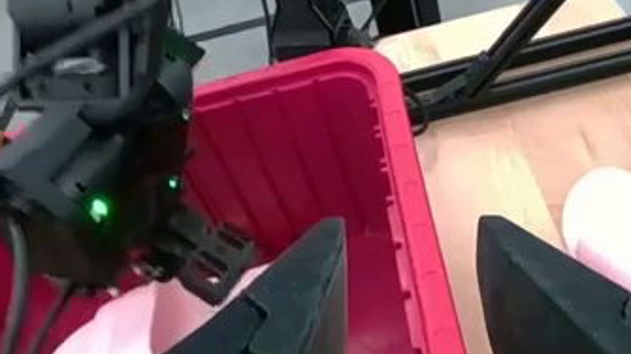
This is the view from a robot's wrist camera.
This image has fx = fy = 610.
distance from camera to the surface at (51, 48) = 315 millimetres
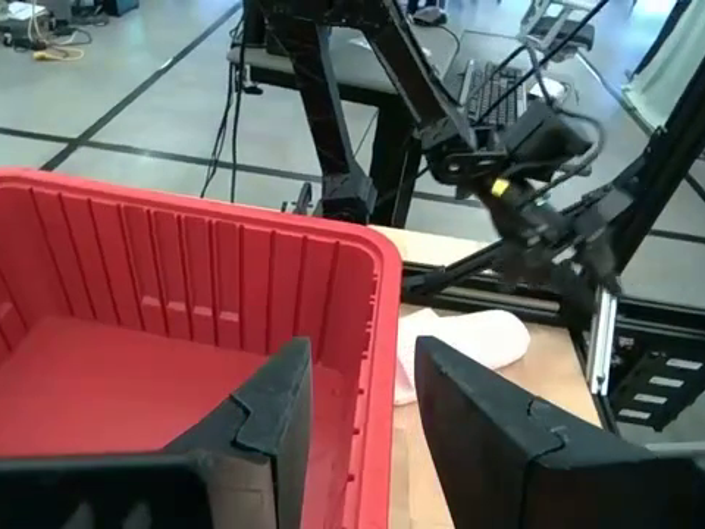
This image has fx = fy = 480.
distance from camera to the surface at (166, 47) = 4076 millimetres
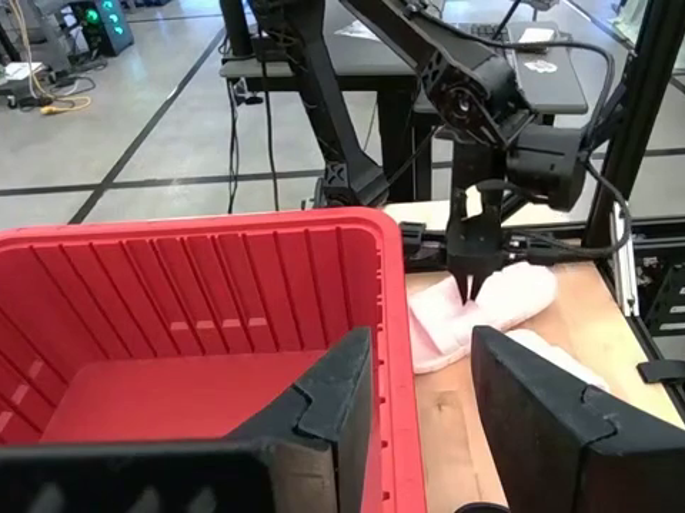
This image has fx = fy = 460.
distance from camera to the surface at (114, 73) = 4467 millimetres
